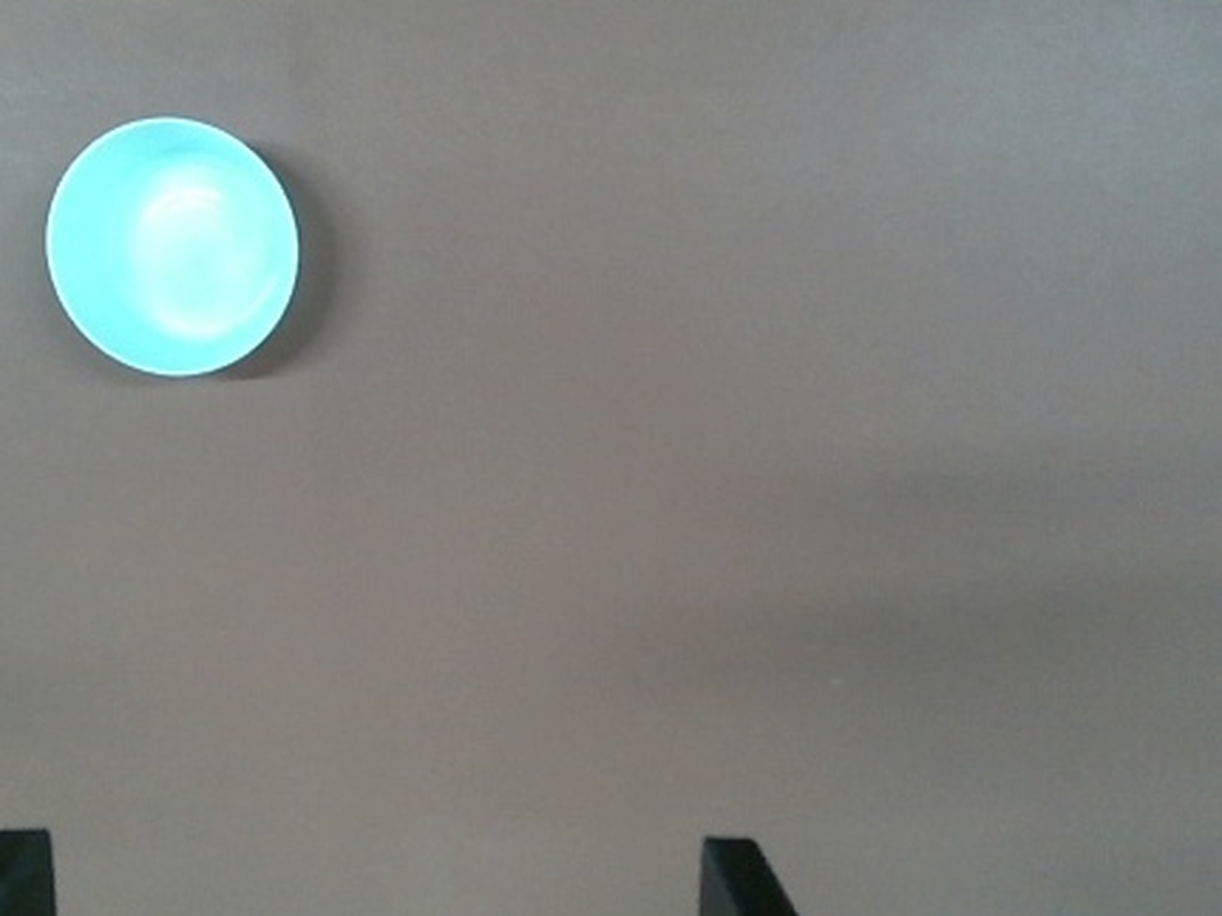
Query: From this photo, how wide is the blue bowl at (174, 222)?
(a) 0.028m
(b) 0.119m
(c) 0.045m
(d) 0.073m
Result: (b)
